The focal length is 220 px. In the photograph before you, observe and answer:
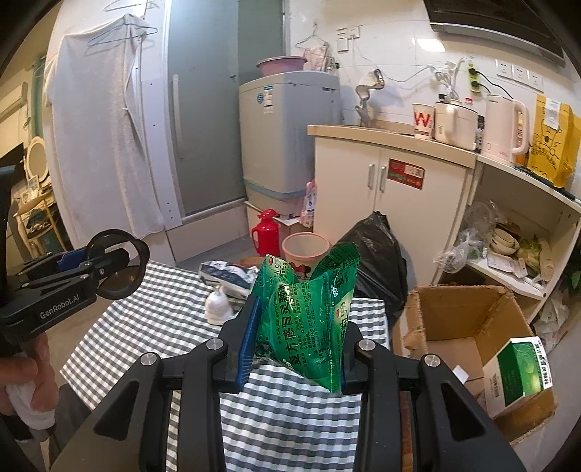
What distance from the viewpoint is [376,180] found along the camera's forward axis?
80.4 centimetres

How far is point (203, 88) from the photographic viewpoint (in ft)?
3.380

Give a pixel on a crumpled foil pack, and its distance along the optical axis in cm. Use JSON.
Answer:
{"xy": [227, 274], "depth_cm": 38.5}

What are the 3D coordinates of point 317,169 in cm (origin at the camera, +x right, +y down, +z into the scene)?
(13.3, -35.8, 103.1)

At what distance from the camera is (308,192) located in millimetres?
1092

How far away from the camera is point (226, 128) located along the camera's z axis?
1.238 m

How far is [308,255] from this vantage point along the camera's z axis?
3.886 ft

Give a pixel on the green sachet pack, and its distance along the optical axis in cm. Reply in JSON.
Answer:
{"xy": [309, 316], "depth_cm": 8.9}

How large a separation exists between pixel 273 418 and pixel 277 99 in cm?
113.4

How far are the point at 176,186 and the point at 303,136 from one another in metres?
0.796

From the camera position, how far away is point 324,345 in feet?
0.279

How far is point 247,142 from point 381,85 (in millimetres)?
828

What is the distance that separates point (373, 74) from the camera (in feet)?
2.696

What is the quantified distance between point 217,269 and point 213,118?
1165mm

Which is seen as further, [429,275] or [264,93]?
[264,93]

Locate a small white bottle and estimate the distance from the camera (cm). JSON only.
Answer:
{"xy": [218, 307], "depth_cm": 36.1}

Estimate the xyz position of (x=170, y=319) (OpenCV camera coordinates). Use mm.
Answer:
(-236, 149, 380)

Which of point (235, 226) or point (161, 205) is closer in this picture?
point (161, 205)

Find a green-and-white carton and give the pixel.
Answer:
(519, 374)

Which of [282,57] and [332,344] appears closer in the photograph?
[332,344]

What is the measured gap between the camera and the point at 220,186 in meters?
1.402

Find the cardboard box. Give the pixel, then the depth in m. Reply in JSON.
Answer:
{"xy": [468, 327], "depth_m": 0.320}
